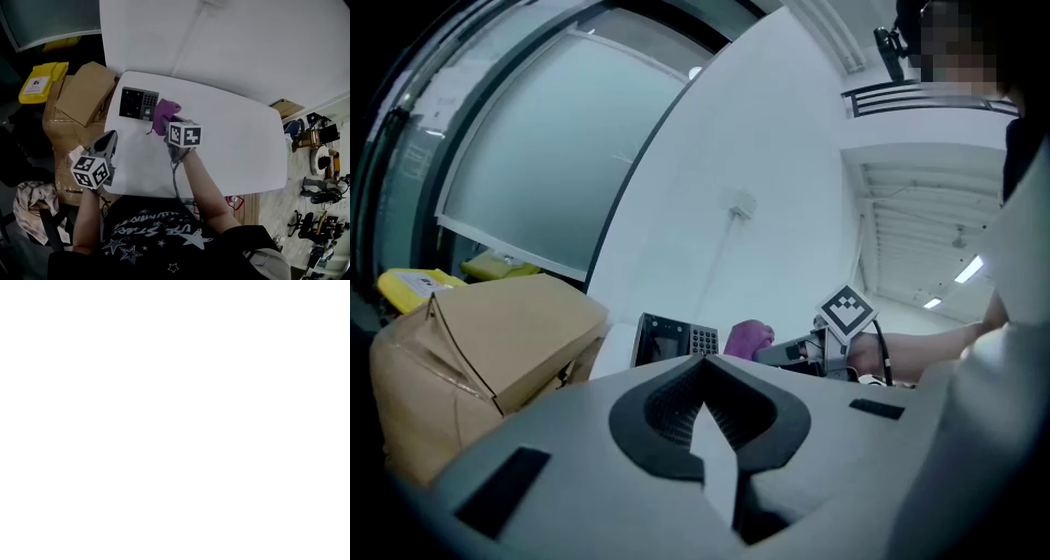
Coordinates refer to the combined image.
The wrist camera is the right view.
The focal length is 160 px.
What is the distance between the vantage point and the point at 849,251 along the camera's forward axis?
1410 mm

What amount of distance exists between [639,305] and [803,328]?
115.8 centimetres

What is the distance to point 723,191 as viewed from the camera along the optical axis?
0.516 metres

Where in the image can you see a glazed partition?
(534, 164)

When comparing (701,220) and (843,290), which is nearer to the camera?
(843,290)

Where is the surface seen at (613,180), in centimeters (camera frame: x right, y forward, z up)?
(-38.4, 61.9, 43.3)

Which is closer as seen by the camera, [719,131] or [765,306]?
[719,131]

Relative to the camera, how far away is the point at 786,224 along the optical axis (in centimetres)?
71.7

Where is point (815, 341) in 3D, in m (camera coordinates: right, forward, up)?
(0.163, 0.196, -0.089)

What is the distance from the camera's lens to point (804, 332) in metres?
1.091

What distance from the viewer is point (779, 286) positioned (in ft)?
2.576

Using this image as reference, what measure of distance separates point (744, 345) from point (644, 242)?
0.350 m

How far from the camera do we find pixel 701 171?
1.510ft

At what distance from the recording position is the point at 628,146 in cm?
60.5

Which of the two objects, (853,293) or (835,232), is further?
(835,232)

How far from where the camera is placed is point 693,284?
1.772 ft

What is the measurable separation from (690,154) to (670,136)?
0.261ft

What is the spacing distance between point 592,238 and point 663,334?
0.605 metres
